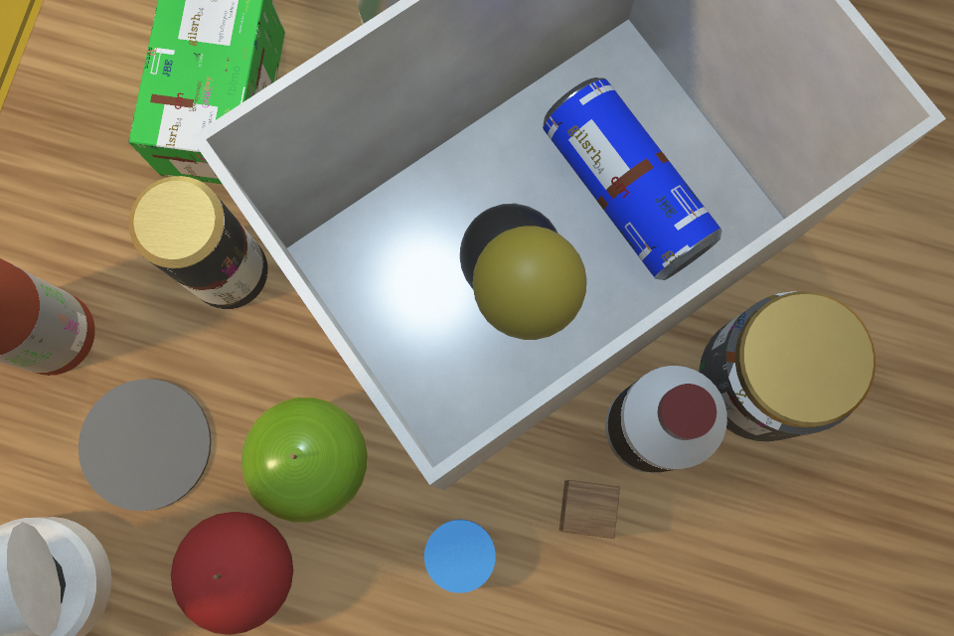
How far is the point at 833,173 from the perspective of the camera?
617mm

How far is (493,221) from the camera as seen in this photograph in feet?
2.142

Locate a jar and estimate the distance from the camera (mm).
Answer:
[790,366], 597 mm

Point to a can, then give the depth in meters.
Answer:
(198, 241), 0.577 meters

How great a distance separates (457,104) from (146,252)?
8.67 inches

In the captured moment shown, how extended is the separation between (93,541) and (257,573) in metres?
0.127

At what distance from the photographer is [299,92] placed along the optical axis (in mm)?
517

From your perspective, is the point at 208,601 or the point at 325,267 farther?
the point at 325,267

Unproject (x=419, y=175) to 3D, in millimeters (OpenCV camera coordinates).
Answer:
(-39, -98, 721)

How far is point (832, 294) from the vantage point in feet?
2.328

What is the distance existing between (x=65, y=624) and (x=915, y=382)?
56.6 centimetres

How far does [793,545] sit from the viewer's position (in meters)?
0.681

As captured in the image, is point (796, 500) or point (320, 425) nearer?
point (320, 425)

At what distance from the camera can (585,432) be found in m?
0.693

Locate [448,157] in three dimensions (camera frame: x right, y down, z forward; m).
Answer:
(-0.020, -0.111, 0.723)

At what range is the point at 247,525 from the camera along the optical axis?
0.631 meters

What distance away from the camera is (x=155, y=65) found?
2.176ft

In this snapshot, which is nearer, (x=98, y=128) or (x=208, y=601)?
(x=208, y=601)

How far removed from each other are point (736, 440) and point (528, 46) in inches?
11.43
